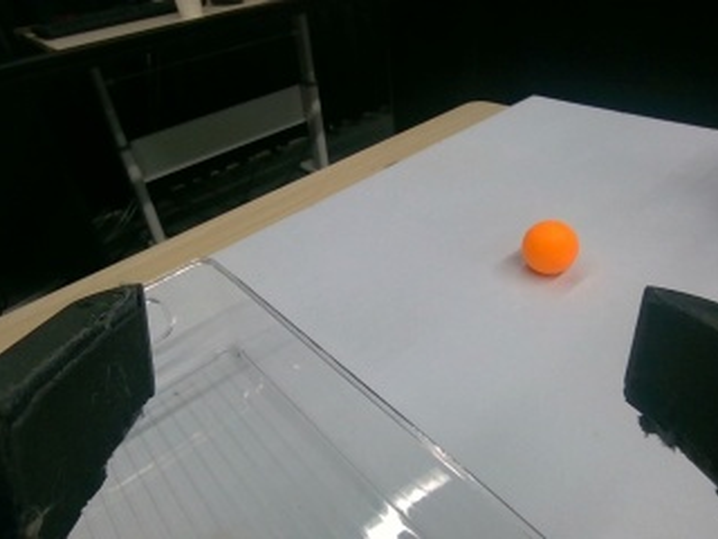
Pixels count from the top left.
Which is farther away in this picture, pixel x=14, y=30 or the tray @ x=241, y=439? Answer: Pixel x=14, y=30
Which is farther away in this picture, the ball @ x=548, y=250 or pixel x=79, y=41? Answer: Pixel x=79, y=41
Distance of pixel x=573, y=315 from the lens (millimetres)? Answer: Approx. 347 mm
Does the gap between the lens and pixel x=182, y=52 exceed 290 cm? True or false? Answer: False
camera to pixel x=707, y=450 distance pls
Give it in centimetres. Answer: Approx. 7.3 cm
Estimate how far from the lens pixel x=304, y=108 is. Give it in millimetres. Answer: Approx. 1972 mm
